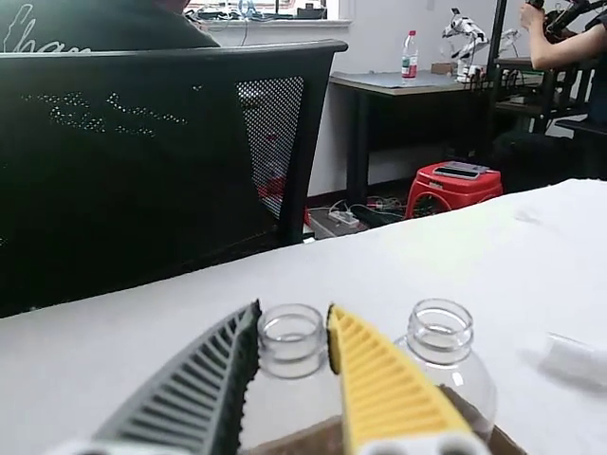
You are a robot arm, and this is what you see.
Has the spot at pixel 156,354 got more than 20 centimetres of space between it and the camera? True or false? true
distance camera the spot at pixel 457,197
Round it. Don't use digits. one hundred forty-five centimetres
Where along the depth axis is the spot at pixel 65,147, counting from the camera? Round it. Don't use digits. forty-four centimetres
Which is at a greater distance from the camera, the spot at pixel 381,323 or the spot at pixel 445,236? the spot at pixel 445,236
